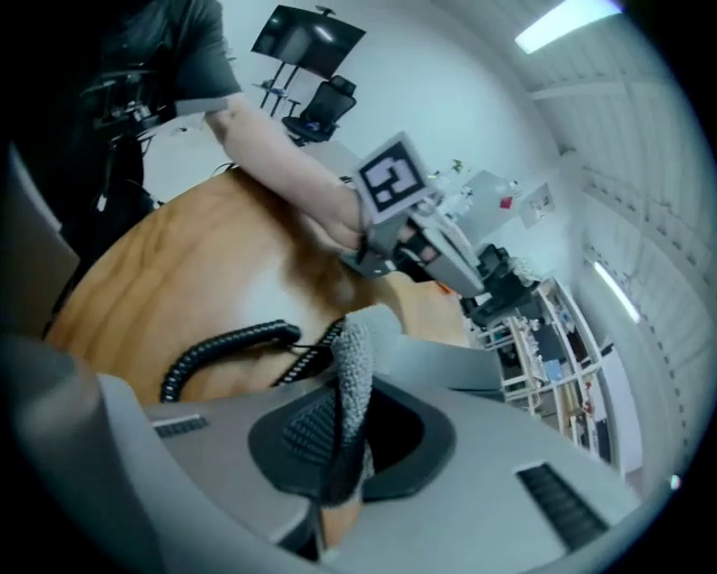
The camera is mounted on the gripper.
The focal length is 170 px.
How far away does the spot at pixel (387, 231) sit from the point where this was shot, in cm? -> roughly 16.9 cm
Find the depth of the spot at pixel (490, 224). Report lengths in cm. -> roughly 177.4 cm
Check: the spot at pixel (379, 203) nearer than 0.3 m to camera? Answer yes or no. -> yes
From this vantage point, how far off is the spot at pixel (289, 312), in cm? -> roughly 16.0 cm
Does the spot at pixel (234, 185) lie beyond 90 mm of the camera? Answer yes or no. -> yes
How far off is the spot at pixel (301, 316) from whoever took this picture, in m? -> roughly 0.166 m
